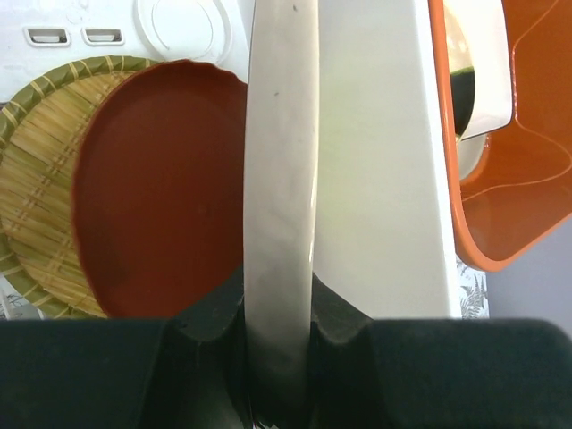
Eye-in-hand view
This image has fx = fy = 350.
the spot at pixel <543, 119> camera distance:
46.0 cm
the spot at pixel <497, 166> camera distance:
49.9 cm
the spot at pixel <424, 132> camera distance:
19.4 cm
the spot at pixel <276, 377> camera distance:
8.0 cm
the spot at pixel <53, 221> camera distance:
20.3 cm
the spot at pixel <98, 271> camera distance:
17.4 cm
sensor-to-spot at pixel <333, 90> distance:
22.4 cm
